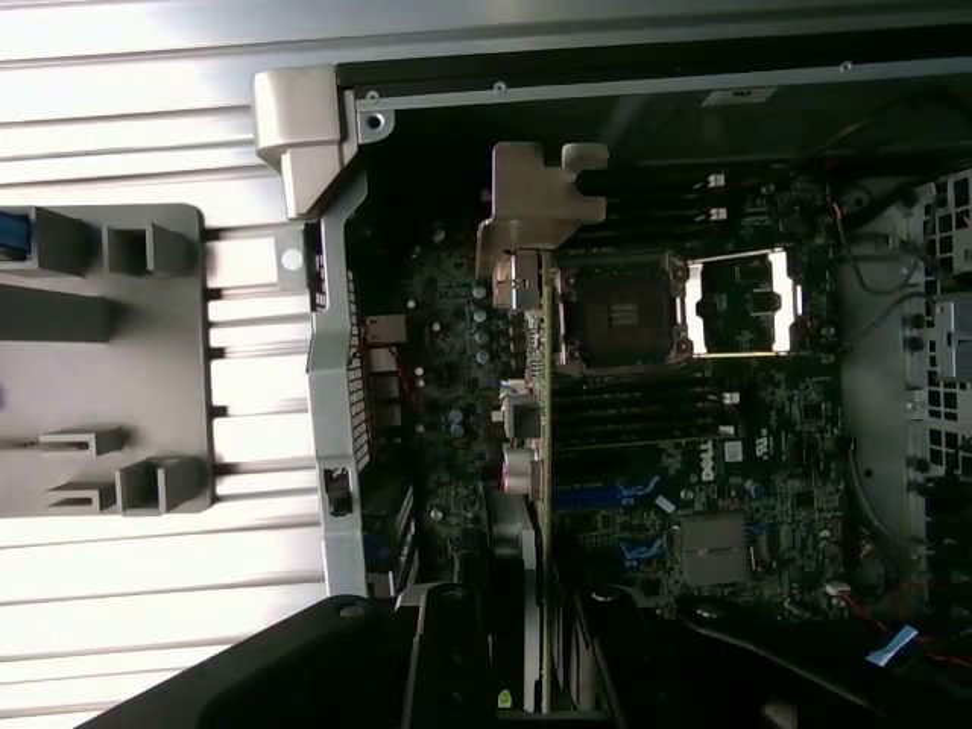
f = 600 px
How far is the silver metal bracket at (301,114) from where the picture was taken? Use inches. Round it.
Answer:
9
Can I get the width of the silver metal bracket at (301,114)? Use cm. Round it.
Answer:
4
